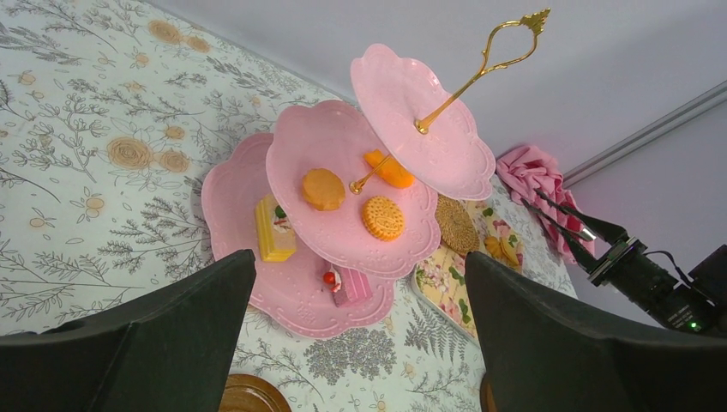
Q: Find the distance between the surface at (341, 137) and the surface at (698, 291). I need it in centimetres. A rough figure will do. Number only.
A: 46
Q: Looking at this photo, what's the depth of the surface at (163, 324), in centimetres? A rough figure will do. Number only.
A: 8
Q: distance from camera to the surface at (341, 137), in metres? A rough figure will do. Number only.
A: 0.39
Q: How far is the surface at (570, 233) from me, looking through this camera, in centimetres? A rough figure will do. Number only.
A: 51
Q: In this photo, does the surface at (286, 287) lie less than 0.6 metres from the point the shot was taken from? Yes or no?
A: Yes.
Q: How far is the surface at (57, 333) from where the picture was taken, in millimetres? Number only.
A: 69
